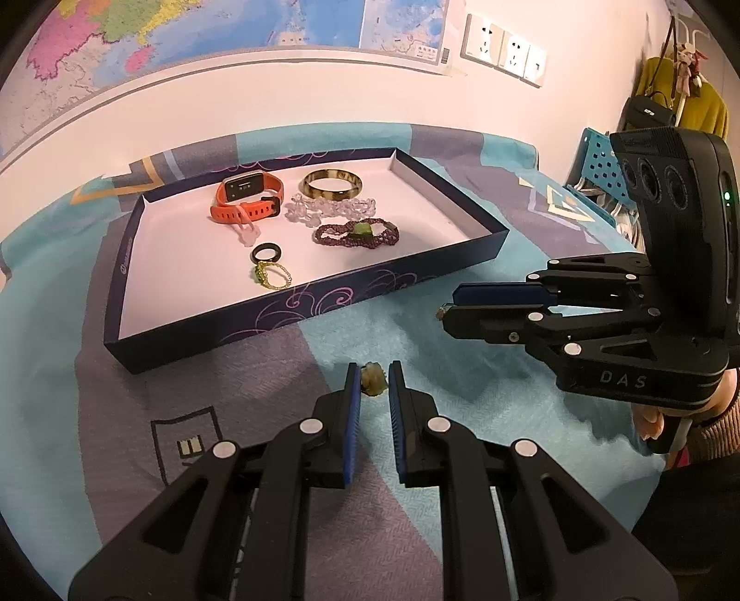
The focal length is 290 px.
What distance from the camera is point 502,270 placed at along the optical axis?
22.9 cm

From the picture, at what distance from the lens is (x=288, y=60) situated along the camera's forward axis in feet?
0.795

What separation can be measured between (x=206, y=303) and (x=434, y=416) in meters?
0.154

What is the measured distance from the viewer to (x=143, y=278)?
16.3cm

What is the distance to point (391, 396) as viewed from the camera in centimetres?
10.2

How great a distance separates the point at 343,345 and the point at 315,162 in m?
0.216

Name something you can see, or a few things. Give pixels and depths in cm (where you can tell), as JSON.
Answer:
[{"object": "worktop", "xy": [462, 370], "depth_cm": 15.9}, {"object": "small green ring", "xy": [372, 379]}]

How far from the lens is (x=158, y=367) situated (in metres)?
0.128

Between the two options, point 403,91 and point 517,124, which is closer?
point 403,91

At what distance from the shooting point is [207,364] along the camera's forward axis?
138mm

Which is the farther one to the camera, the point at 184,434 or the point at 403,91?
the point at 403,91

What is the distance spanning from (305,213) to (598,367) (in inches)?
9.33

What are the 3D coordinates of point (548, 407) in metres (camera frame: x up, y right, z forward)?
(-0.069, 0.111, 0.145)

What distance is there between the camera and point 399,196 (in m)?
0.286

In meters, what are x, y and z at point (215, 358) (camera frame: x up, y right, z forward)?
(-0.034, -0.089, 0.142)

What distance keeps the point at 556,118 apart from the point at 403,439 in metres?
0.798

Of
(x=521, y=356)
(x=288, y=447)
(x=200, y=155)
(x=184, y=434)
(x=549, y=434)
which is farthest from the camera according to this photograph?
(x=200, y=155)

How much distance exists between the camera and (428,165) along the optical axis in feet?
1.138
